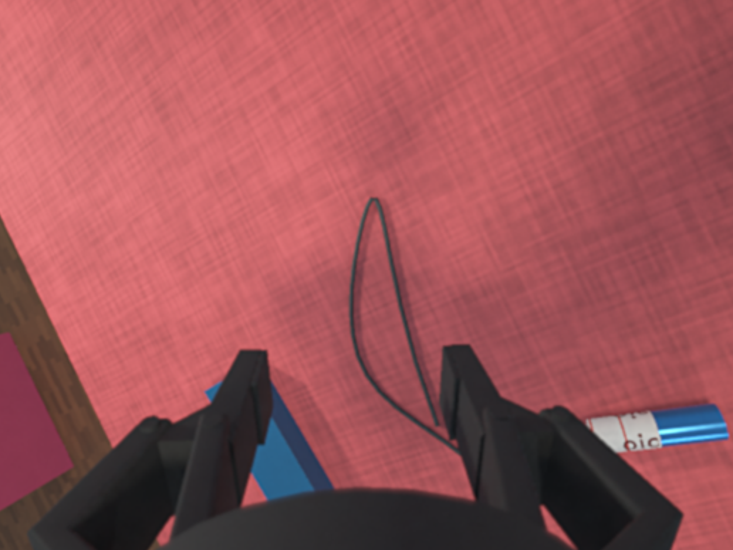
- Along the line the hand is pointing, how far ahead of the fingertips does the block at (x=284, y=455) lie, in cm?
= 14.7
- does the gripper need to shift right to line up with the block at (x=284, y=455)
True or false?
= false
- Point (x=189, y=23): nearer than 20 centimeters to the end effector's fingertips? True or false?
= false
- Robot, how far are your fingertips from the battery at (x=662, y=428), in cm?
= 22.1
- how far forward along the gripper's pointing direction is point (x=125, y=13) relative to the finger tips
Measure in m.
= 0.296
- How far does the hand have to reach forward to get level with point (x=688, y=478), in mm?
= 86
